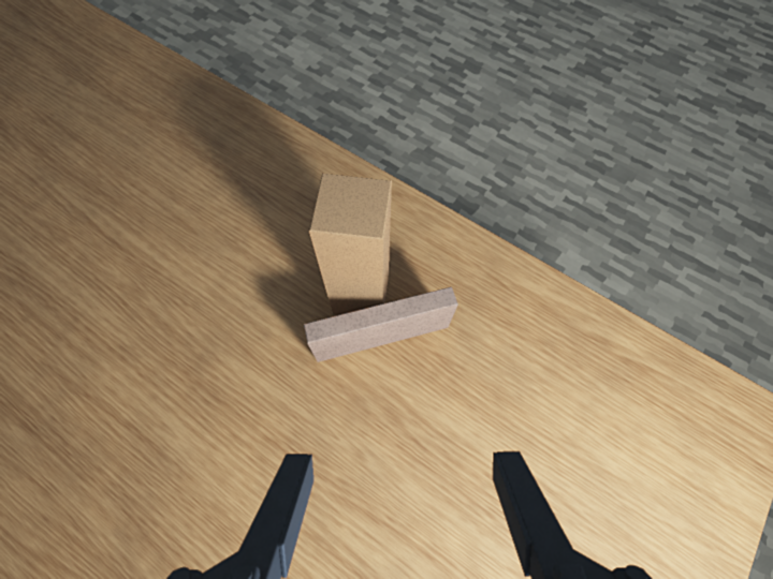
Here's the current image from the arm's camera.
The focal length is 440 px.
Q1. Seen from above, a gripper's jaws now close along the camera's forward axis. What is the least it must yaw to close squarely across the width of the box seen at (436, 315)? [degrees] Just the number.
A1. 16

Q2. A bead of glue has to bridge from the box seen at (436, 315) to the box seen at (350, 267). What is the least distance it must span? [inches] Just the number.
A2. 0.3

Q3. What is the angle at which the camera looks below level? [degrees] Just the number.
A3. 67

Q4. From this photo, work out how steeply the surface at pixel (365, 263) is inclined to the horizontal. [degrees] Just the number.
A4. 90

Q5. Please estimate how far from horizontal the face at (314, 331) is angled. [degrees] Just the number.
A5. 0

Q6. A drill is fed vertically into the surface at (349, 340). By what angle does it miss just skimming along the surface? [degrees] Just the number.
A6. 0

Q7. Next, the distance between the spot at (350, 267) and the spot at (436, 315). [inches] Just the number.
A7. 3.9

